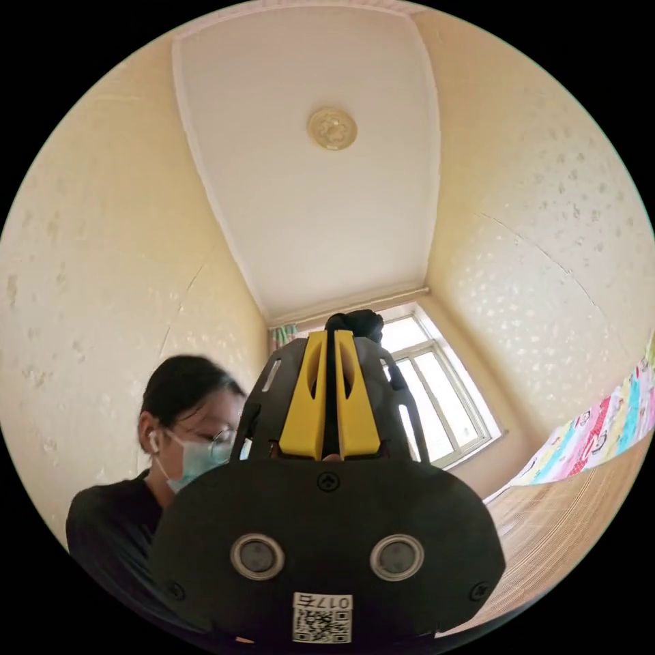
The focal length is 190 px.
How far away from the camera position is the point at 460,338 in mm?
2107

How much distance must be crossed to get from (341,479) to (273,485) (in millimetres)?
19

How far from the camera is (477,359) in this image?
186.0cm

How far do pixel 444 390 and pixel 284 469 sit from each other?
2.485 meters

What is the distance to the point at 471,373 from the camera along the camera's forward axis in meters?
1.788

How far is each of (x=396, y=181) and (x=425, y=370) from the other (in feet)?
7.325

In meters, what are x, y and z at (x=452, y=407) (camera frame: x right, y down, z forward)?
(1.442, 0.849, 1.824)

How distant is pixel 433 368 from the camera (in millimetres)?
2200

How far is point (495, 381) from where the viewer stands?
1.629m

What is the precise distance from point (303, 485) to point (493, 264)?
2.213 metres

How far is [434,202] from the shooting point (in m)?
1.786

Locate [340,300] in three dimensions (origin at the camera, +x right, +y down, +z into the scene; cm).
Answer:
(18.9, -47.6, 274.2)

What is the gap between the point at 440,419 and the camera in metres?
1.754

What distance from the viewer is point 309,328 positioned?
261.7cm

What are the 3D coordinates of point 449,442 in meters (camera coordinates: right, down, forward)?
(1.293, 1.143, 1.575)

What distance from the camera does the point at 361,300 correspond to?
9.026 ft

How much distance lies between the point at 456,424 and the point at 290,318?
2.492 meters
